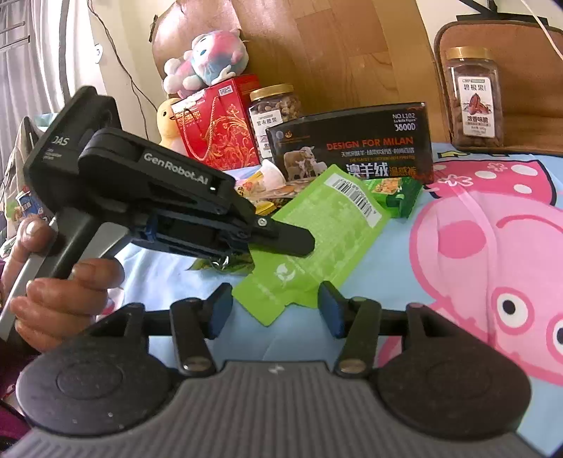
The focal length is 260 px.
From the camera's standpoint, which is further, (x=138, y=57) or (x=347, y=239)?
(x=138, y=57)

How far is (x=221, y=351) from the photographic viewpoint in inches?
5.53

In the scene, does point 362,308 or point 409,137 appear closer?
point 362,308

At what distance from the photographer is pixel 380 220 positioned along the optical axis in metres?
0.201

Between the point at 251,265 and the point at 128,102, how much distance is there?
2.830 ft

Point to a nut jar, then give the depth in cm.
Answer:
(475,98), 27.5 cm

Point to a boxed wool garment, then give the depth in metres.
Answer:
(355,148), 0.273 metres

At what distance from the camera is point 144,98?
77.3 cm

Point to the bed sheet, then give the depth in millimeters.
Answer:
[457, 246], 151 millimeters

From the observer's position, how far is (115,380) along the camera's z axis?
44 millimetres

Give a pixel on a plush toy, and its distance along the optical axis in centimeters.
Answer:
(208, 60), 46.7 centimeters

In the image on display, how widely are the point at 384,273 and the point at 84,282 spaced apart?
0.600ft

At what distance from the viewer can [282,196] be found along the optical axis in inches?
10.40

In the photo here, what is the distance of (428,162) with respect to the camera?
0.238m

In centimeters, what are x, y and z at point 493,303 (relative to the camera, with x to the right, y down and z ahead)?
(12.3, 4.3, 10.4)

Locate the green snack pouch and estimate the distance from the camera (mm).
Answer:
(327, 225), 181 mm

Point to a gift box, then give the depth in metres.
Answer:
[218, 123], 0.526 metres

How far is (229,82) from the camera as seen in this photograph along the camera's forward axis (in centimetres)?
46.2

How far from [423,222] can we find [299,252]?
0.110 metres

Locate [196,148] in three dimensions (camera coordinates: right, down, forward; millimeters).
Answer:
(-185, -183, 591)

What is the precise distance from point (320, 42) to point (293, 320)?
54.0 centimetres

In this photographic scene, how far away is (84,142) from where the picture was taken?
0.130 meters

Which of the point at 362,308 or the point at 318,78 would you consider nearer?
the point at 362,308
